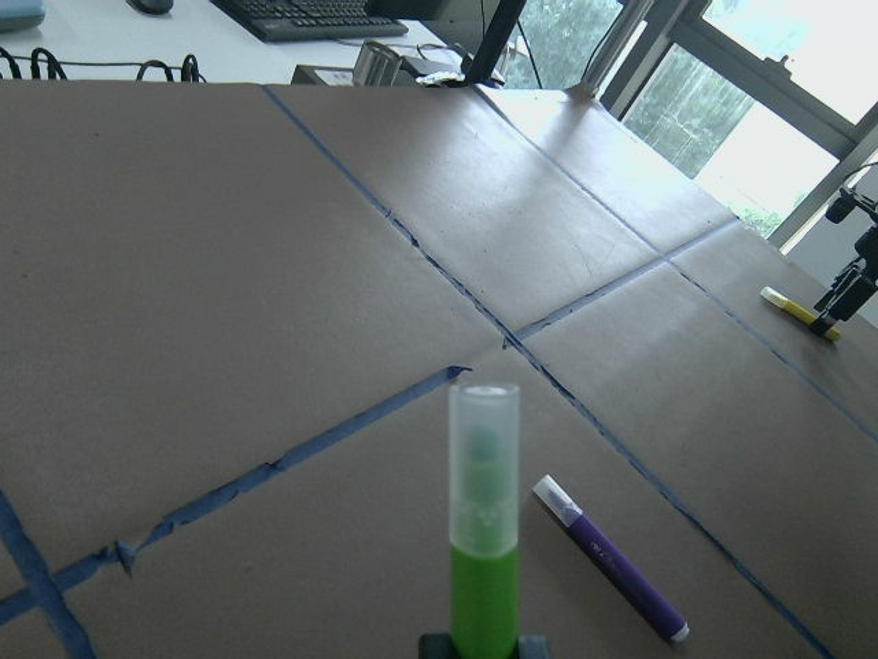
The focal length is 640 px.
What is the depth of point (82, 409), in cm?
34.8
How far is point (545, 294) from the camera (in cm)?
66.3
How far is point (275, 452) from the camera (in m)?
0.384
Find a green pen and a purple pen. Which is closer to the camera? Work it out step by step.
Green pen: pixel (483, 412), depth: about 13.9 cm
Purple pen: pixel (618, 569), depth: about 42.7 cm
Comparison: 13.9 < 42.7
Closer: green pen
